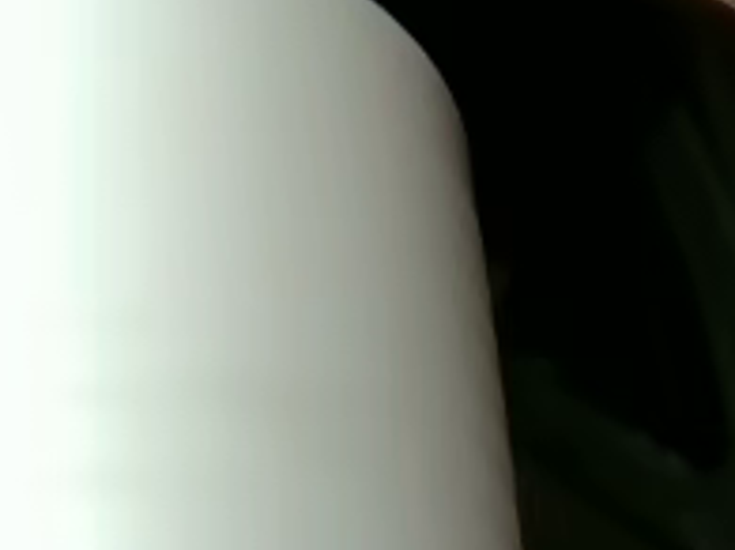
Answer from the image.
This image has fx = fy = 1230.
(1) Depth of point (186, 521) from the viewer, in cm? Digits only.
Solution: 8.1
(2) From the camera's point of view, how much farther is point (631, 427) than point (367, 258), in cm? Digits only.
Solution: 4.3
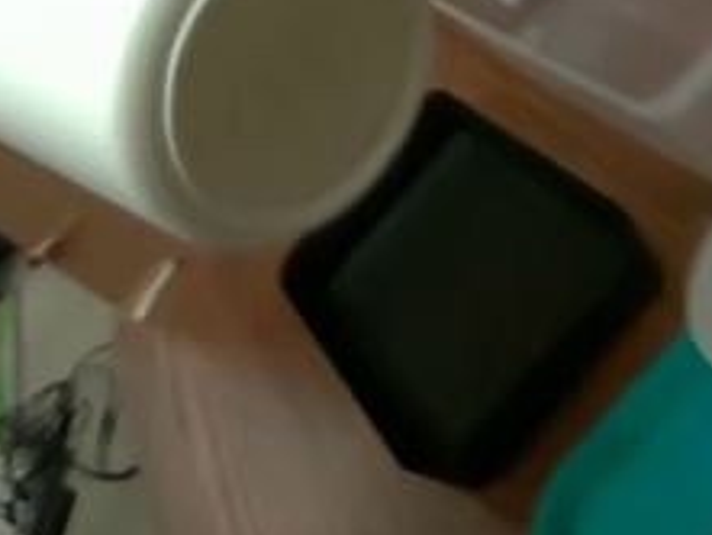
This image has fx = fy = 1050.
(3) Depth of point (85, 340) from the viewer, in cm? Digits only.
Solution: 318.2
(4) From the camera's point of view, how much farther is point (201, 523) than point (652, 111), in cm? Digits only.
Solution: 25.3
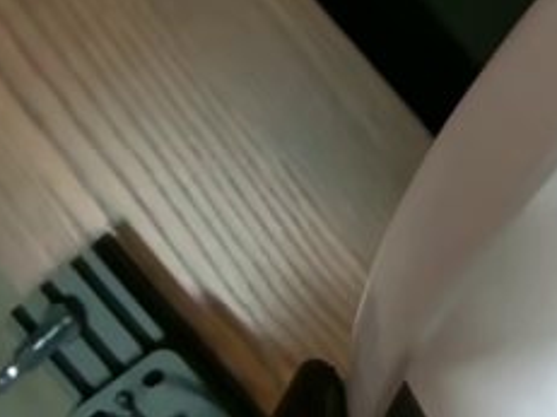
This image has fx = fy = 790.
(5) Depth of point (15, 415) from the viewer, in cm? Digits only.
Solution: 160.6
